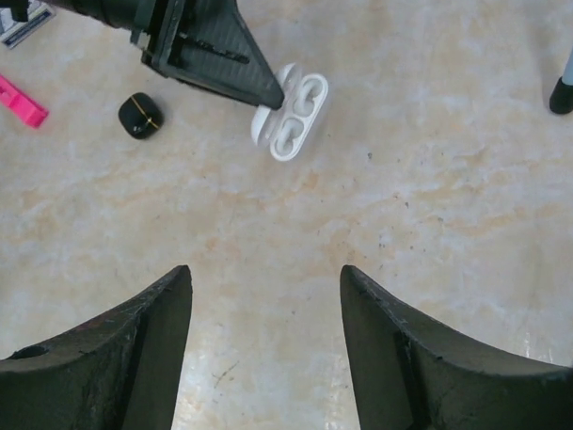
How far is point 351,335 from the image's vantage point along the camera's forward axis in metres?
0.128

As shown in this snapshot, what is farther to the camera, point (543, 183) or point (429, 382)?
point (543, 183)

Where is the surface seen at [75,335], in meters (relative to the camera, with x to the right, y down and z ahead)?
(-0.044, 0.025, 0.084)

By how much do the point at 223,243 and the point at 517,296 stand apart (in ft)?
0.817

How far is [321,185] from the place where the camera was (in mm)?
375

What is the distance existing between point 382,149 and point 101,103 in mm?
348

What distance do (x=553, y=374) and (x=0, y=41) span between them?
77.8 centimetres

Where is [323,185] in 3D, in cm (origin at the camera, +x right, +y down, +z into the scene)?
(3.3, -2.7, 37.4)

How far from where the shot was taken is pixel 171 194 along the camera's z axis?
423 mm

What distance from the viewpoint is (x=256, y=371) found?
0.343 metres

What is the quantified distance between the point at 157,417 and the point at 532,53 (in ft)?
1.299

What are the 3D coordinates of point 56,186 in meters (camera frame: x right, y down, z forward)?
(-0.275, -0.034, 0.477)

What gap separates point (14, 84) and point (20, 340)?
359mm

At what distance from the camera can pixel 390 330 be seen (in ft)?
0.287

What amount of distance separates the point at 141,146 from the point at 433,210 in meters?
0.316

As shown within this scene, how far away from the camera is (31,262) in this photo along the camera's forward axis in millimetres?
456

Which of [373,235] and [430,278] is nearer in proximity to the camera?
[430,278]

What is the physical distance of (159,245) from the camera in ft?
1.344

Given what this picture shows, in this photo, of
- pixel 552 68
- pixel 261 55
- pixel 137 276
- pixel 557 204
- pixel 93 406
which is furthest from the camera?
pixel 137 276

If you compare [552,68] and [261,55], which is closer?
[261,55]

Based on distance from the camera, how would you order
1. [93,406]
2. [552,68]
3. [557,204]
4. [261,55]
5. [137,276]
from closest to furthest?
[93,406] < [261,55] < [557,204] < [552,68] < [137,276]

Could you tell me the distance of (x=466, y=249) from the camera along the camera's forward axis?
322 millimetres

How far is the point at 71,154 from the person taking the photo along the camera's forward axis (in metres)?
0.486
